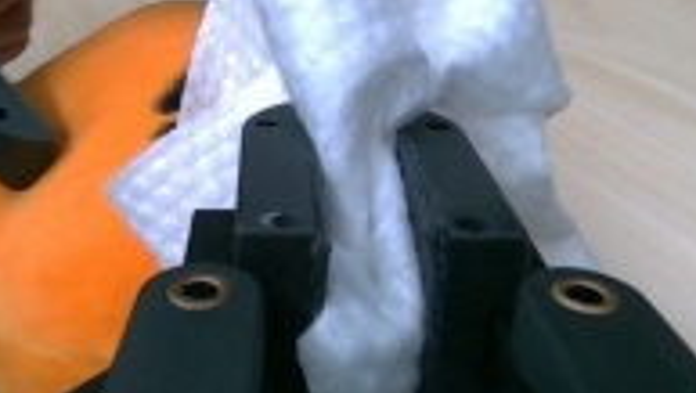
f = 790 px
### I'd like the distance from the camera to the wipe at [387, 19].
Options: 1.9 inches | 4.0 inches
4.0 inches

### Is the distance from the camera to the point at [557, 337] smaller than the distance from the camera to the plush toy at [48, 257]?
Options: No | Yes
Yes

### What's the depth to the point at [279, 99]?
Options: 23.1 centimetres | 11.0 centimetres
11.0 centimetres

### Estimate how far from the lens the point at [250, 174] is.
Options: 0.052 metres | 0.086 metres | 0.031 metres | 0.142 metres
0.086 metres

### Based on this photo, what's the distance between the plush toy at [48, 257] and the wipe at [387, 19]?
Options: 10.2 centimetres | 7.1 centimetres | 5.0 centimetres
7.1 centimetres

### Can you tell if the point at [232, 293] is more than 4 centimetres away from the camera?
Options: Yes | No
Yes

